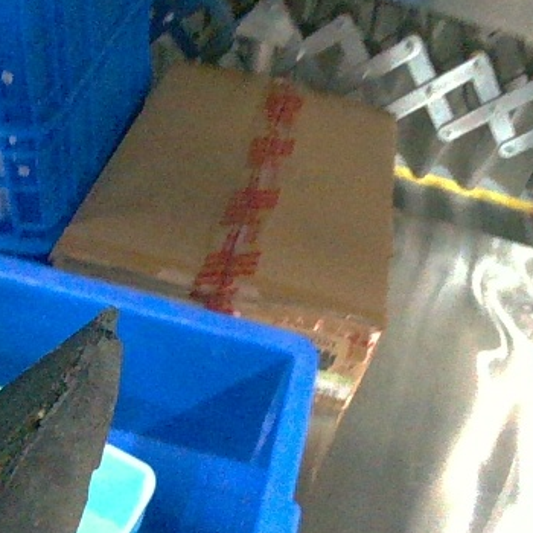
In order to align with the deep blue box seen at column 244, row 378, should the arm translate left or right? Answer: Left
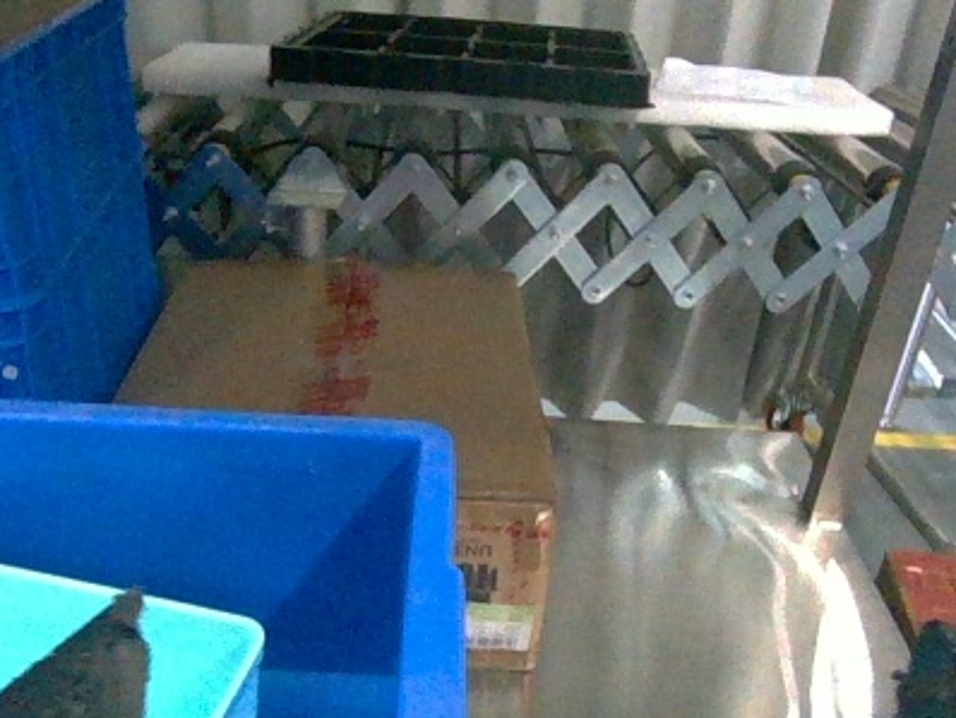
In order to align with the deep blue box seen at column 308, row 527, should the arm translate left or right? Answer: Left
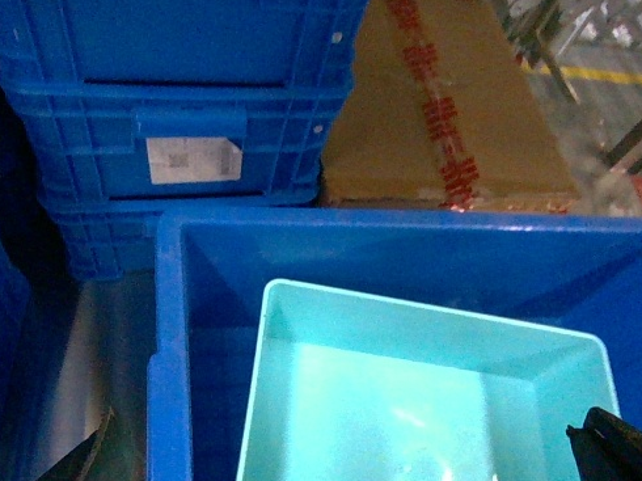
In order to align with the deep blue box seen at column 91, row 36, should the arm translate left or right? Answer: Left
